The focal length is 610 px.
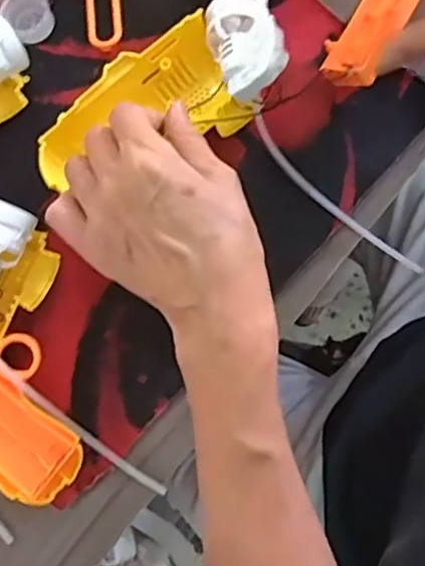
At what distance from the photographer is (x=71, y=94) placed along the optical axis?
37.5 cm

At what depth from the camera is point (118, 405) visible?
1.167ft

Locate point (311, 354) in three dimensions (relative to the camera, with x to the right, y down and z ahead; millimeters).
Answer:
(93, 65, 580)

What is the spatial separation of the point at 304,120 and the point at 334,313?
0.722m

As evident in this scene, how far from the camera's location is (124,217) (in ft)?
0.967

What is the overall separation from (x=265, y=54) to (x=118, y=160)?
101 mm

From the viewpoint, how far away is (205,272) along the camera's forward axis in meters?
0.286

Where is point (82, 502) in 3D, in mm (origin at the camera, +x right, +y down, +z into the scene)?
(-70, 117, 350)

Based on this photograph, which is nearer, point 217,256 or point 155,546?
point 217,256

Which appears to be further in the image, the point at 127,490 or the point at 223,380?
the point at 127,490

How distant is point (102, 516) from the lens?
352mm

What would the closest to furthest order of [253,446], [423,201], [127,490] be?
[253,446], [127,490], [423,201]

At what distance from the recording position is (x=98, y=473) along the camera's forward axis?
0.350m

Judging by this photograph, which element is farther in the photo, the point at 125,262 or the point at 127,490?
the point at 127,490

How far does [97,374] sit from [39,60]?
0.651ft

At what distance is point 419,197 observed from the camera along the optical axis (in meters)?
0.559

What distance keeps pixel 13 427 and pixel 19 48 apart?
0.691ft

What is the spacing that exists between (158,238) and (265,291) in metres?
0.056

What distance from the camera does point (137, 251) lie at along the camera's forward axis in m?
0.299

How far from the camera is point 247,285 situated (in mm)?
288

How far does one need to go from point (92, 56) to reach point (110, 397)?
0.207 meters

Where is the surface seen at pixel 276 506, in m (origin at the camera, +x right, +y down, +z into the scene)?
(0.029, 0.099, 0.288)

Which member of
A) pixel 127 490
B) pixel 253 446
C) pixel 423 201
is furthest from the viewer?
pixel 423 201
